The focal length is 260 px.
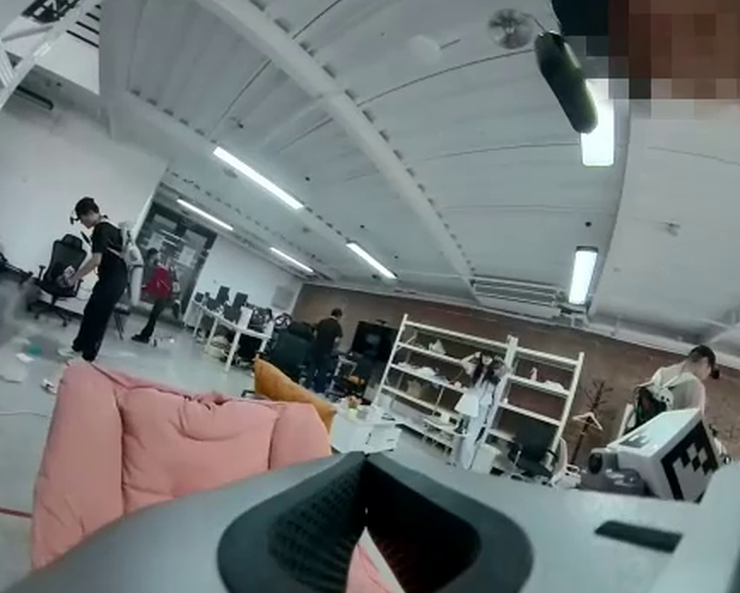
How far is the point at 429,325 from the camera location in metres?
4.73

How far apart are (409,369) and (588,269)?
3.09 meters

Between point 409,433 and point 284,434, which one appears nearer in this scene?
point 284,434

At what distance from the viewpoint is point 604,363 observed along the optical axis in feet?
9.75

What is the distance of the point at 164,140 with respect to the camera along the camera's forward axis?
9.157ft

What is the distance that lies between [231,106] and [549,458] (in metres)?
5.46

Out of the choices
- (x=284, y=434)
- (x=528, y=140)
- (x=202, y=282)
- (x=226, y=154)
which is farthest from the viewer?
(x=202, y=282)

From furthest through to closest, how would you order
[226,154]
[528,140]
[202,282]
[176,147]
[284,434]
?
[202,282] → [176,147] → [226,154] → [528,140] → [284,434]

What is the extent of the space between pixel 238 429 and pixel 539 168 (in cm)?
258.8

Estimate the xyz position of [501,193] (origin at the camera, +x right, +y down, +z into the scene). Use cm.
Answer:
(128.1, -103.1, 234.2)

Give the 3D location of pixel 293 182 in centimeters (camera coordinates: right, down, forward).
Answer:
(-104.9, -160.5, 340.5)

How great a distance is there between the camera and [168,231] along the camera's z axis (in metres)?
4.12

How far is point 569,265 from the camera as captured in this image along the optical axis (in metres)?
2.87

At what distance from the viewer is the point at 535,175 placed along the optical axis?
194.2cm

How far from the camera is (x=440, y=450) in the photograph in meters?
3.37

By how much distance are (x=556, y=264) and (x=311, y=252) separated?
4345 millimetres

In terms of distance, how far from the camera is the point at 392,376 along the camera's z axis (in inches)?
176.86

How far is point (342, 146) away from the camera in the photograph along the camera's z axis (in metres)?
2.48

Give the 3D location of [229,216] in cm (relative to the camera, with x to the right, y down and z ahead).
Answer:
(-269.8, -161.8, 461.9)

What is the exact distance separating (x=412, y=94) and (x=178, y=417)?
2285 mm

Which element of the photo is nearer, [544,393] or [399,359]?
[544,393]

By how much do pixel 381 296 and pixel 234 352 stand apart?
2.94 meters

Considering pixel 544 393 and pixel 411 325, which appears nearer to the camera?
pixel 544 393
